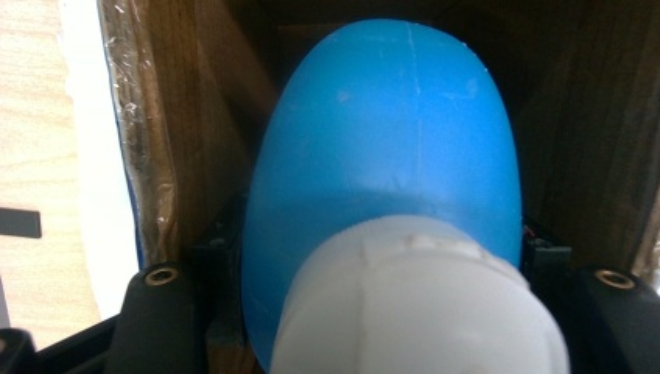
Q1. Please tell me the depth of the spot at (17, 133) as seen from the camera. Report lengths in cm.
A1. 22.3 centimeters

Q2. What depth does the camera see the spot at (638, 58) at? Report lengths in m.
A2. 0.068 meters

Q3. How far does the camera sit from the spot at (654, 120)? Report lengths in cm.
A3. 6.5 centimeters

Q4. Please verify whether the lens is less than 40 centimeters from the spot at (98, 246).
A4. yes

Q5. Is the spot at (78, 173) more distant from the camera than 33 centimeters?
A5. no

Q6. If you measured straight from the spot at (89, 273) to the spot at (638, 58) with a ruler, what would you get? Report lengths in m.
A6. 0.302 meters

